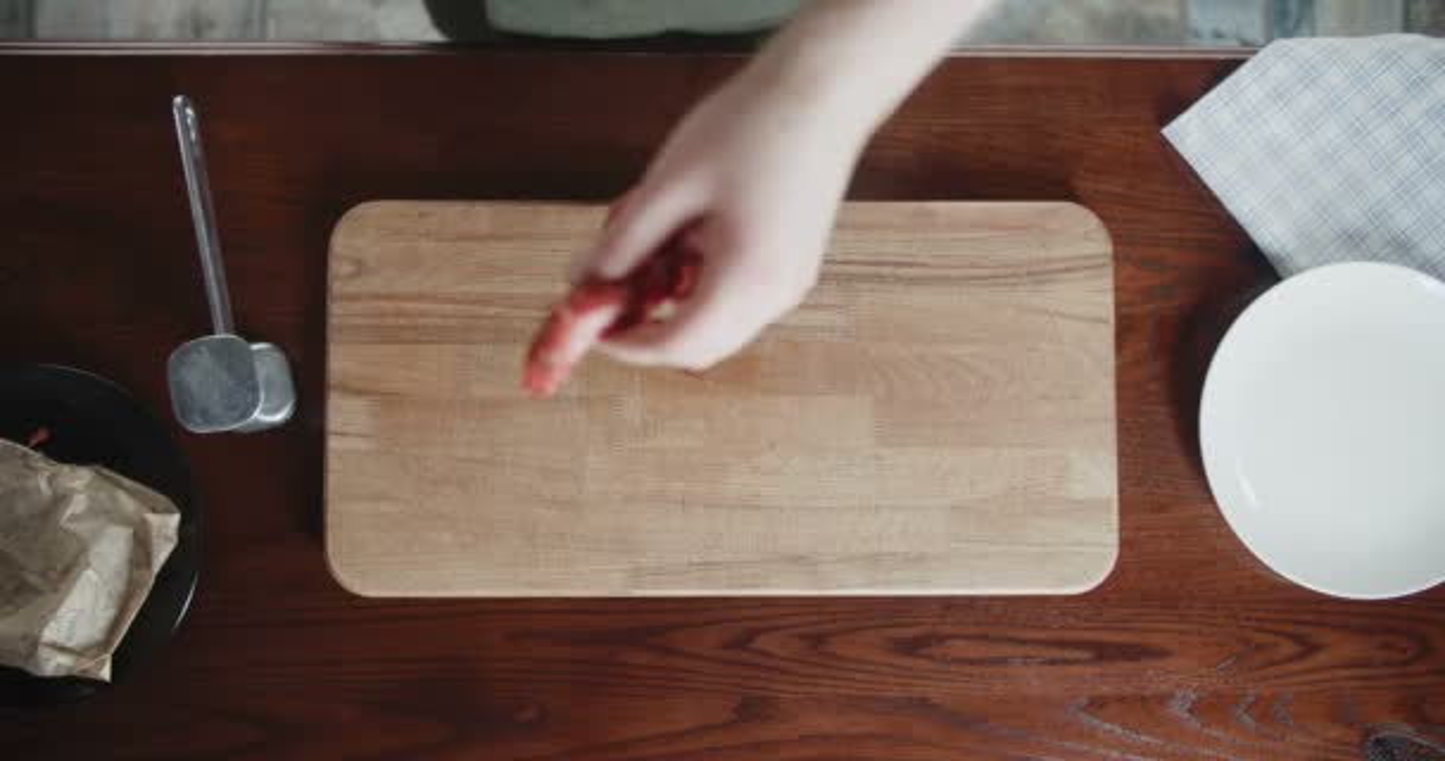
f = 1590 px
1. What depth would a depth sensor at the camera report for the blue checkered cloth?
1.067 m
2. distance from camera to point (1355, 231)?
1.066 m
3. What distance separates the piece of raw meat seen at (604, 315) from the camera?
0.809 m
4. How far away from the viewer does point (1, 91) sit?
1.052 m
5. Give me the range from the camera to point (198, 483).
1.035 m
